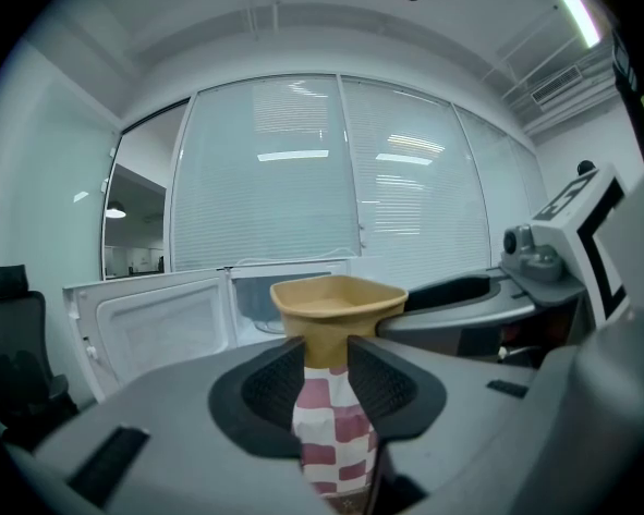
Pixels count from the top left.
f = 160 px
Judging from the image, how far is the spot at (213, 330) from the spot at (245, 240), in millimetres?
about 552 millimetres
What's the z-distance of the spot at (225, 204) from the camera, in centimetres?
about 79.3 centimetres
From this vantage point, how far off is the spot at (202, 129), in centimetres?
about 78.4 centimetres
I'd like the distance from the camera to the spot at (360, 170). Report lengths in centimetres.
about 86.0 centimetres
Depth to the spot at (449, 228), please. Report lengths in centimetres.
about 91.4 centimetres
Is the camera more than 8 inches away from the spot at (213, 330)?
yes
